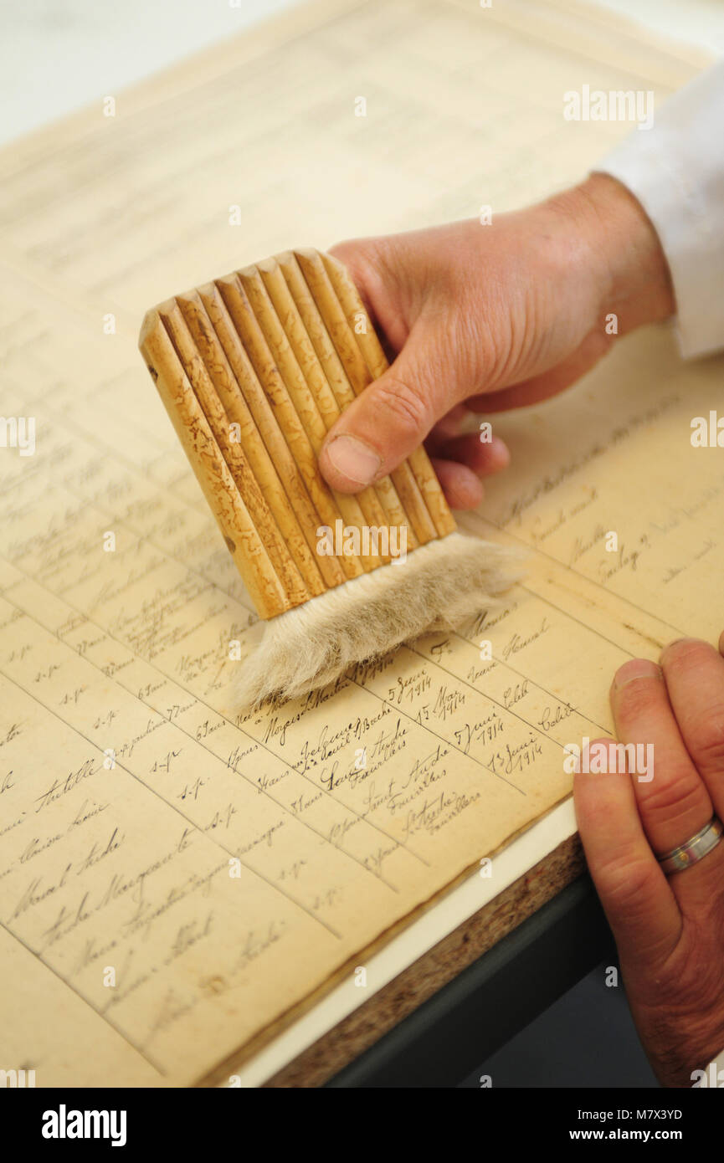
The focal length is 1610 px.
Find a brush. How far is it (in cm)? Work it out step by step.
Pixel: (274, 486)
Edges: (223, 280), (383, 653)
Apparent span = sqrt((383 - 223)^2 + (653 - 280)^2) = 406 px
Actual span: about 12.8 cm
Distance = focal length * actual span / apparent span = 1610 * 12.8 / 406 = 50.8 cm
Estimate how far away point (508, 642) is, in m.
0.520
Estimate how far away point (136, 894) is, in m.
0.458
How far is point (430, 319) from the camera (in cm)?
54.4
